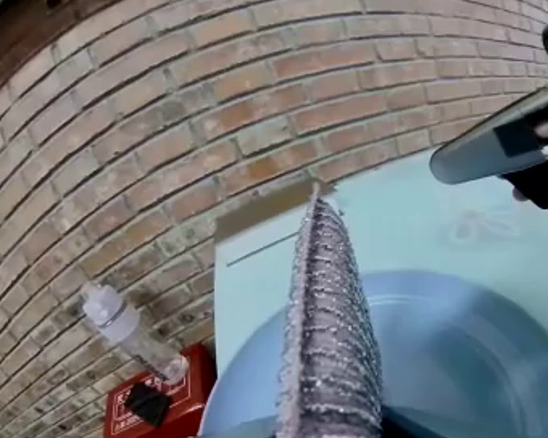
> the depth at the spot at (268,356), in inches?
Its depth is about 7.3 in.
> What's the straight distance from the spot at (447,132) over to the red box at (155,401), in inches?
It's about 41.2 in.
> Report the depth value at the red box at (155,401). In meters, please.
It's about 0.479 m away.
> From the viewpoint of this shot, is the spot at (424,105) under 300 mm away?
No
